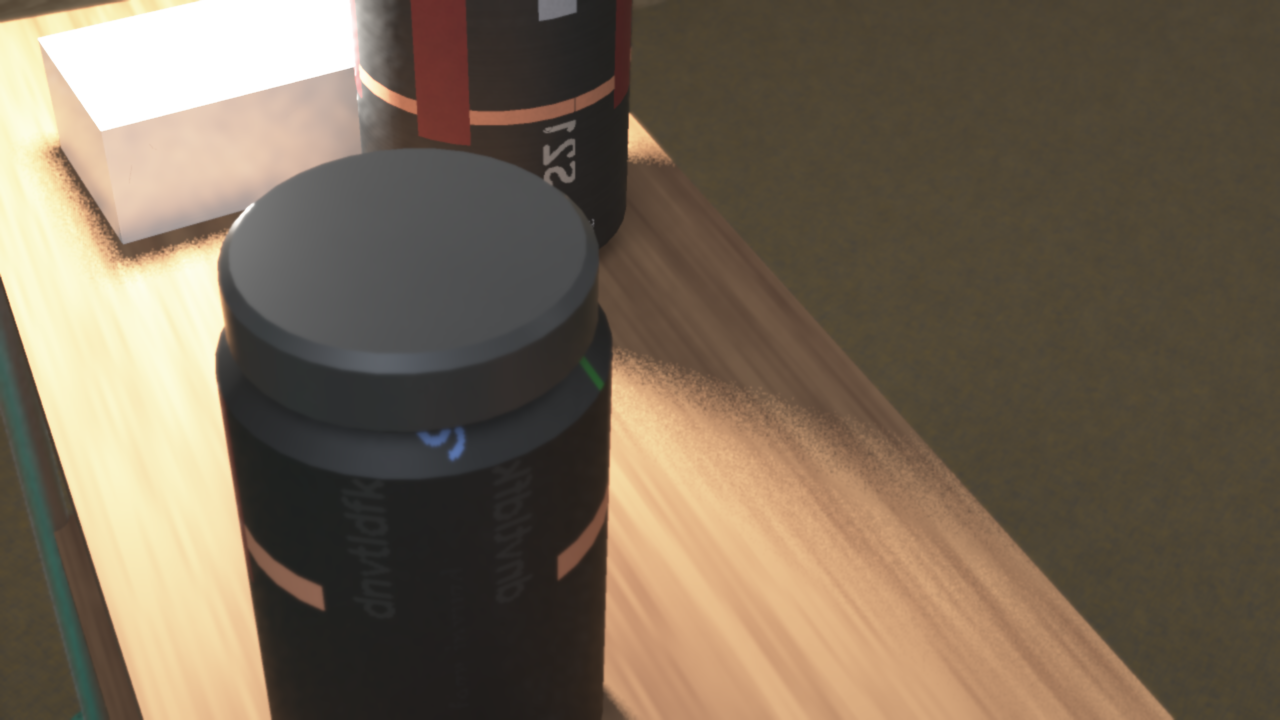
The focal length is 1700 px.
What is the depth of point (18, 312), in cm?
43.1
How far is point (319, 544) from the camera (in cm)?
26.3
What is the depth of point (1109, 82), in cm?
294.2
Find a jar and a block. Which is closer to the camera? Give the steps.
Jar: at (420, 439), depth ≈ 25.2 cm
Block: at (202, 106), depth ≈ 44.5 cm
Comparison: 25.2 < 44.5
Answer: jar
